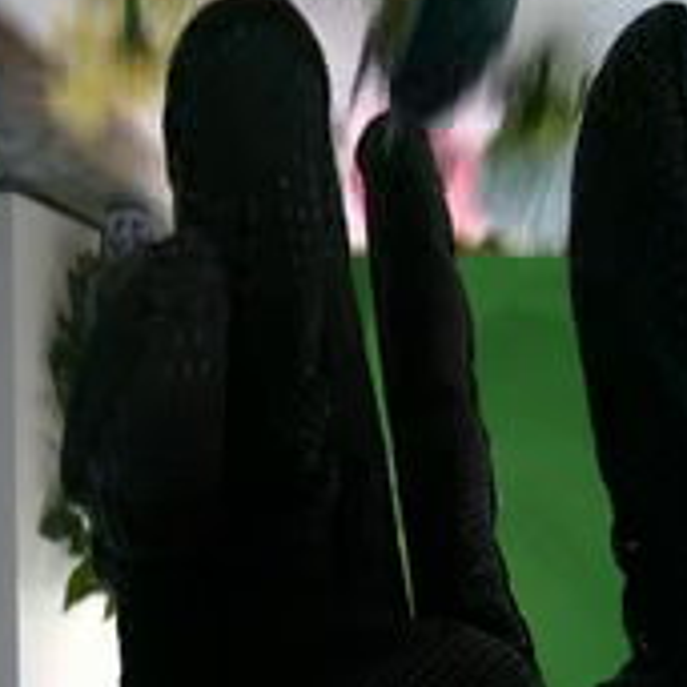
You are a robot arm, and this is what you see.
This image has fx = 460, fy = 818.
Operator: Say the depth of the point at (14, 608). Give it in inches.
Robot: 92 inches
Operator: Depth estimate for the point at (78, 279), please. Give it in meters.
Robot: 2.81 meters
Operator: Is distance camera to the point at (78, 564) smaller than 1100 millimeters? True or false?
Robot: false
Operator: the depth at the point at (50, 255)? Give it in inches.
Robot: 102 inches
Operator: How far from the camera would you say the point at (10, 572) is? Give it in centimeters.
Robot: 234 centimeters
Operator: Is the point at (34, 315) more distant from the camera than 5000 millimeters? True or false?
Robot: false
